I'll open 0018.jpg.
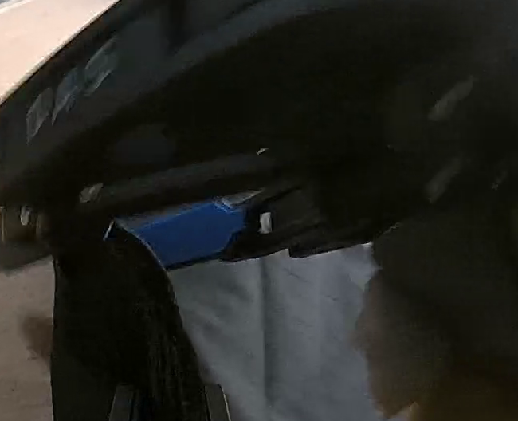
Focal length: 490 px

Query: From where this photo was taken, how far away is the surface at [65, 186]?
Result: 7.8 centimetres
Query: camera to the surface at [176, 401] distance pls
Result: 10.0 centimetres
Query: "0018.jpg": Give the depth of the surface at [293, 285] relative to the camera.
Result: 22.9 centimetres
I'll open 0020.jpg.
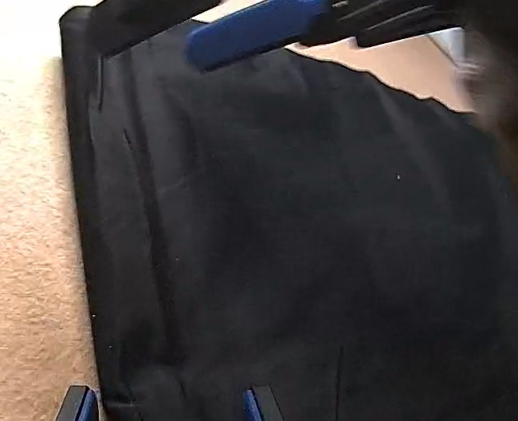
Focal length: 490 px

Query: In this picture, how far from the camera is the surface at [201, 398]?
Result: 11.6 centimetres
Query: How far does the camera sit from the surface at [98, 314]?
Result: 12.3 centimetres
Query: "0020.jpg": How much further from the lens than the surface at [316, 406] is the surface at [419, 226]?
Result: 6.6 centimetres
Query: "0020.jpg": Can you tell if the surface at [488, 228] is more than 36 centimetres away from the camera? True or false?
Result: false
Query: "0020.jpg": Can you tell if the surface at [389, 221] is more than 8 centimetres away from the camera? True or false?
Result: true
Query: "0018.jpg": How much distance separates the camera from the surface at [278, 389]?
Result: 18.2 centimetres
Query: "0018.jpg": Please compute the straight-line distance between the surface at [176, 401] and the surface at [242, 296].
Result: 10.6 centimetres
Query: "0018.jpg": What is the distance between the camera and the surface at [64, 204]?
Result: 8.1 centimetres
